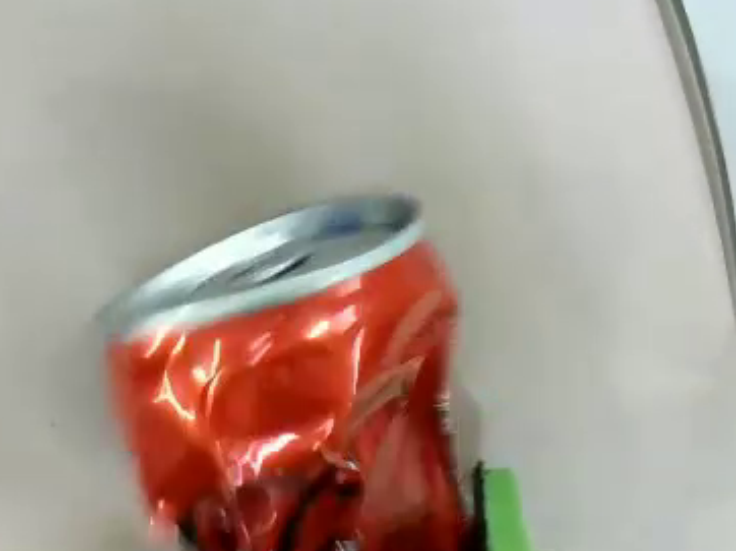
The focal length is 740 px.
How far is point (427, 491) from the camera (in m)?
0.12
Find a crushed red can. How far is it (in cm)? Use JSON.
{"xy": [277, 362], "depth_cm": 11.1}
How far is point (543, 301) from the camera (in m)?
0.14
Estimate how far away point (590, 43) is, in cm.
11.7
